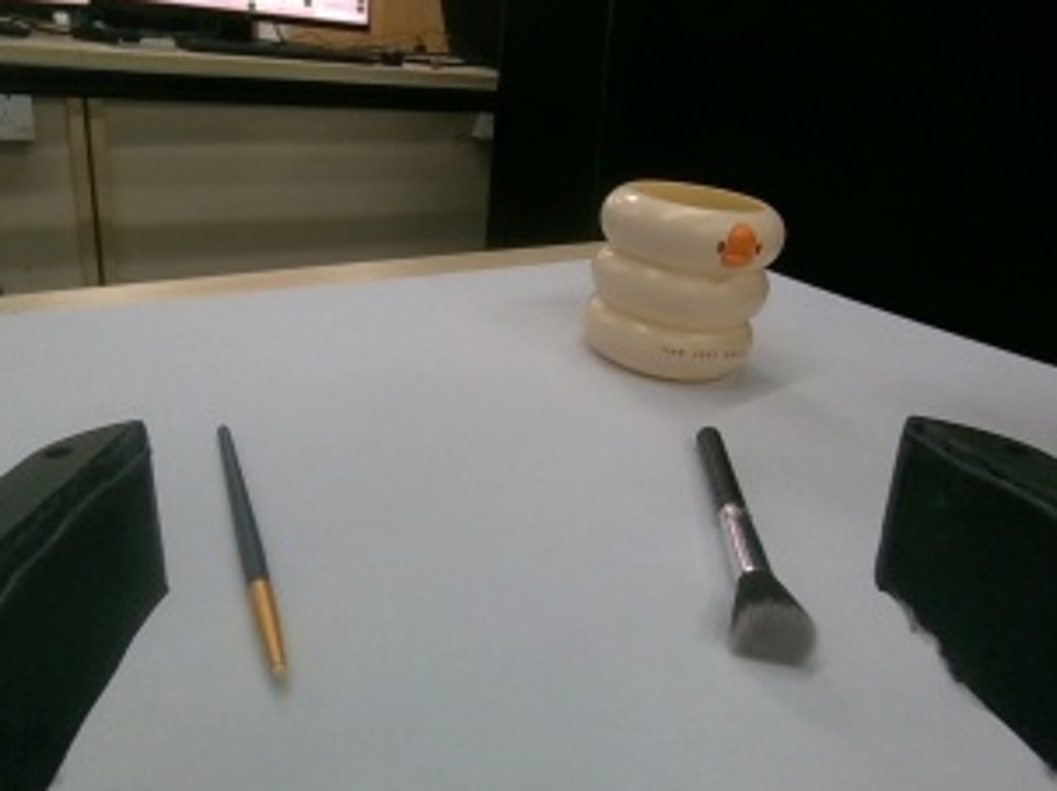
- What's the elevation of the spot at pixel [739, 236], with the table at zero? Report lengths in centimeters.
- It's 8.8 centimeters up.
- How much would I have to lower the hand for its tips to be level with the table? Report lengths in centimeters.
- I'd estimate 11.1 centimeters.
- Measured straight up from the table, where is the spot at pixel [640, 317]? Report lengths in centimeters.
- It's 3.4 centimeters up.
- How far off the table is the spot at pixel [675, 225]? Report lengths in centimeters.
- It's 8.9 centimeters up.
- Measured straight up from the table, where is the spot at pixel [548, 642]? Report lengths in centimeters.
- It's 0.0 centimeters up.
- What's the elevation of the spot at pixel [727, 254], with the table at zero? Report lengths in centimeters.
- Its height is 7.9 centimeters.
